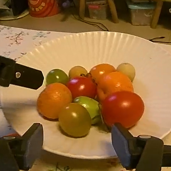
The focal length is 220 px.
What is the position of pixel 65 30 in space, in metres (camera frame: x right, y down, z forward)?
(-0.109, -0.307, 1.197)

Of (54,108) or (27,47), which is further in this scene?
(27,47)

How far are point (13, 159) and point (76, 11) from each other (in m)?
1.355

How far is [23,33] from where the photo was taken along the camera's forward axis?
0.441 metres

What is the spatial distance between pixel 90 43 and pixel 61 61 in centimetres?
5.1

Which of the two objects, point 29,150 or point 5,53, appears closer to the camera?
point 29,150

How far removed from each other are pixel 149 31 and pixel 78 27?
401mm

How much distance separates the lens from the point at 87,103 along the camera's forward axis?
0.213 m

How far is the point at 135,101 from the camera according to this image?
18.9 centimetres

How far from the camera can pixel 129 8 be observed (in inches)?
45.49

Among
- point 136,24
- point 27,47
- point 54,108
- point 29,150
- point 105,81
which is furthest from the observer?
point 136,24

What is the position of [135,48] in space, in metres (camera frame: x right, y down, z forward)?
(0.069, -0.050, 0.291)

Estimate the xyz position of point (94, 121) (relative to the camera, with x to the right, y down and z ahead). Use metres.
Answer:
(0.009, 0.035, 0.212)

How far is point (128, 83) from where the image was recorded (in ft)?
0.746

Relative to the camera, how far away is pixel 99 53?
0.304 metres

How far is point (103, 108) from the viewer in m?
0.198

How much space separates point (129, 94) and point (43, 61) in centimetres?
14.0

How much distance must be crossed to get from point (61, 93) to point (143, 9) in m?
1.030

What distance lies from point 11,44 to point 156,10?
0.891m

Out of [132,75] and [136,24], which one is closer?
[132,75]

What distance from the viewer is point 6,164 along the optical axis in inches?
2.67

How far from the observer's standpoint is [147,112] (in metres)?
0.218

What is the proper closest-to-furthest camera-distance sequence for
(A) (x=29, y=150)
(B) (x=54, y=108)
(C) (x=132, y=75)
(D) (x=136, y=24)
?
(A) (x=29, y=150)
(B) (x=54, y=108)
(C) (x=132, y=75)
(D) (x=136, y=24)
